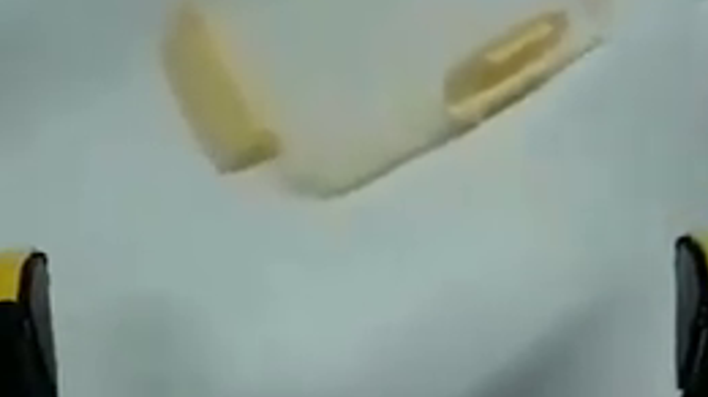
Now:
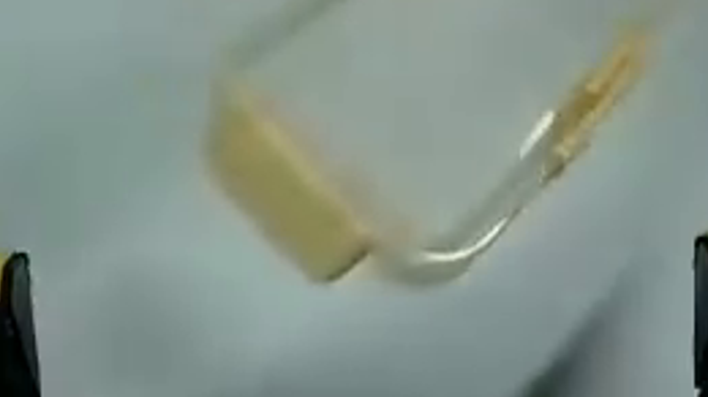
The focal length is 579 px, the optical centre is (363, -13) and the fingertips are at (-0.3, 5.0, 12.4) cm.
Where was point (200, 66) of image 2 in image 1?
out of view
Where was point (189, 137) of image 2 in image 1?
[151, 34]
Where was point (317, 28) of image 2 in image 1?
out of view
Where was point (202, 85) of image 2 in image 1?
out of view
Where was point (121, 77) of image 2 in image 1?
out of view
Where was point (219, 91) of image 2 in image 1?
[183, 2]
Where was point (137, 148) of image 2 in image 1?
[106, 36]
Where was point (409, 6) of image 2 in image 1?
out of view
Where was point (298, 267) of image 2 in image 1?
[210, 156]
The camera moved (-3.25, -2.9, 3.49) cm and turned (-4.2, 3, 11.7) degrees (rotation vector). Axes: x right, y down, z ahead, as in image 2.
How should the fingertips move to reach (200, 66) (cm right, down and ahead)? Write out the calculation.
Same point in image 1: out of view, so can't triangulate
Depth ≈ 20.0 cm
Right of the camera ≈ -5.8 cm
Down from the camera ≈ 2.8 cm
From the fingertips = (right, down, depth) − fingertips = (-5.8, 2.8, 20.0) − (-0.3, 5.0, 12.4) = (-5.5, -2.2, 7.6) cm
Between the fingers? no
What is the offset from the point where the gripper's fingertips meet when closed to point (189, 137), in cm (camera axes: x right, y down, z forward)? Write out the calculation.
Same point in image 1: (151, 34)
Lens distortion: small
Without the rotation = (151, 34) rotated by (4.2, -3, -11.7) degrees = (127, 38)
Parallax in y = 38 − 137 = -99 px
Pixels from centre = 38 − (-13) = 51 px
Depth = (focal length × move down − pixels from centre × move ahead) ÷ parallax = (579 × (-2.9) − 51 × 3.49) ÷ (-99) = (-1679.1 − 177.99) ÷ (-99) = -1857.09 ÷ (-99) = 18.8 cm
Right of the camera ≈ -6.0 cm
Down from the camera ≈ 5.2 cm
From the fingertips = (right, down, depth) − fingertips = (-6.0, 5.2, 18.8) − (-0.3, 5.0, 12.4) = (-5.7, 0.2, 6.4) cm
Between the fingers? no
